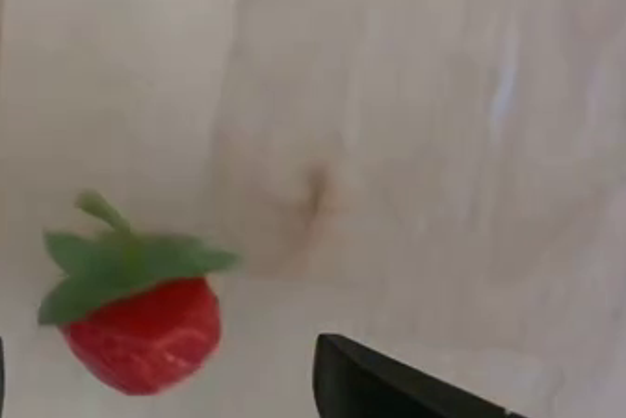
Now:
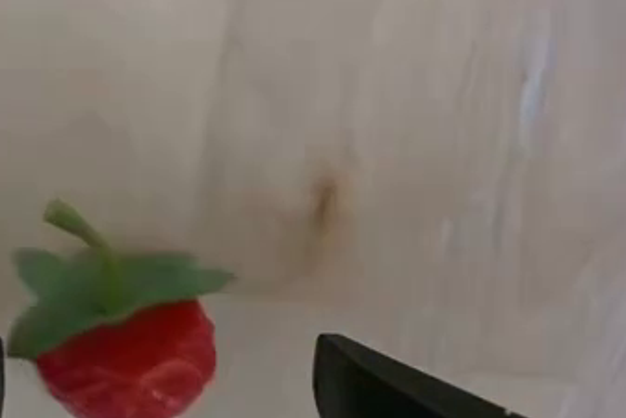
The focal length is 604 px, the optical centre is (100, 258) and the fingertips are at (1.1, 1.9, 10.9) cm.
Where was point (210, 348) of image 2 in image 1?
[215, 318]
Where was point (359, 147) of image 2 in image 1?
[349, 143]
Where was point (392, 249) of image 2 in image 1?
[377, 237]
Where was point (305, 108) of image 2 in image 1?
[302, 107]
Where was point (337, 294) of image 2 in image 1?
[328, 276]
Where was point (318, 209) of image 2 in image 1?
[312, 198]
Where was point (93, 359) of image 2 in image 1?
[114, 326]
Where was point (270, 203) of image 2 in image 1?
[269, 192]
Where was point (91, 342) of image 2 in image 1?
[112, 312]
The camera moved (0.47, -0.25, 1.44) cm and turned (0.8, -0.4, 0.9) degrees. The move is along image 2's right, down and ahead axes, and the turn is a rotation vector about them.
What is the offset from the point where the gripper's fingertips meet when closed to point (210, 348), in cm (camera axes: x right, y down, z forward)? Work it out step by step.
Same point in image 1: (215, 318)
Lens distortion: small
Without the rotation = (215, 318) rotated by (-0.8, 0.4, -0.9) degrees = (221, 325)
Shift in y = 325 − 348 = -23 px
Pixels from centre = 325 − 258 = 67 px
Depth = (focal length × move down − pixels from centre × move ahead) / shift = (604 × (-0.25) − 67 × 1.44) / (-23) = (-151 − 96.48) / (-23) = -247.48 / (-23) = 10.8 cm
Right of the camera = (x − centre x) × depth / focal length = (210 − 100) × 10.8 / 604 = 2.0 cm
Down from the camera = (y − centre y) × depth / focal length = (348 − 258) × 10.8 / 604 = 1.6 cm
From the fingertips = (right, down, depth) − fingertips = (2.0, 1.6, 10.8) − (1.1, 1.9, 10.9) = (0.9, -0.3, -0.1) cm
Between the fingers? yes
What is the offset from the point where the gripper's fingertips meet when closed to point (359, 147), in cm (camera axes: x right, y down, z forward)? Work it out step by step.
Same point in image 1: (349, 143)
Lens distortion: small
Without the rotation = (349, 143) rotated by (-0.8, 0.4, -0.9) degrees = (352, 147)
Shift in x = 352 − 359 = -7 px, too small to triangulate
Depth by eye ≈ 11.4 cm
Right of the camera = (x − centre x) × depth / focal length = (359 − 100) × 11.4 / 604 = 4.9 cm
Down from the camera = (y − centre y) × depth / focal length = (147 − 258) × 11.4 / 604 = -2.1 cm
From the fingertips = (right, down, depth) − fingertips = (4.9, -2.1, 11.4) − (1.1, 1.9, 10.9) = (3.8, -4.0, 0.5) cm
Between the fingers? no
